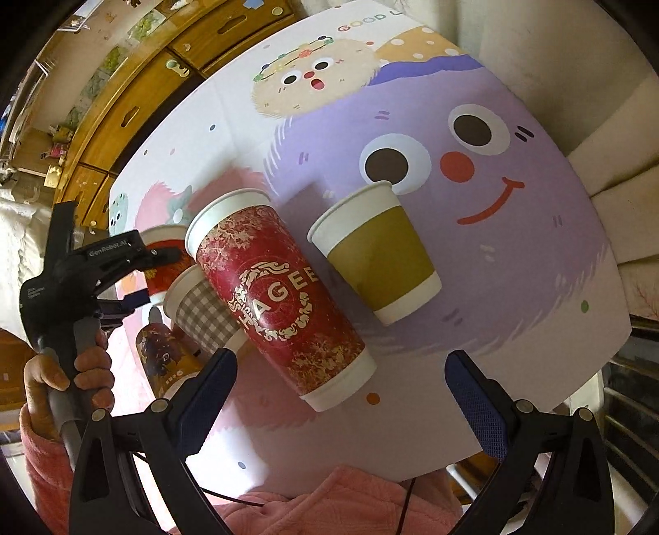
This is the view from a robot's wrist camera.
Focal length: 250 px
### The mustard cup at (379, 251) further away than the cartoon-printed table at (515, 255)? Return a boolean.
false

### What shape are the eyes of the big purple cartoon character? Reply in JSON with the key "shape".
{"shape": "round"}

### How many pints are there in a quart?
Two pints

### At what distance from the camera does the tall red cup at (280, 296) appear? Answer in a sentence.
The tall red cup at (280, 296) appears at a camera distance of 15.8 cm.

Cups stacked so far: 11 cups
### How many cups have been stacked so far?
11 cups

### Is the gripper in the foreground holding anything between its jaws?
No, its jaws are open and hold nothing.

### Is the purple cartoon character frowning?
No, it is smiling.

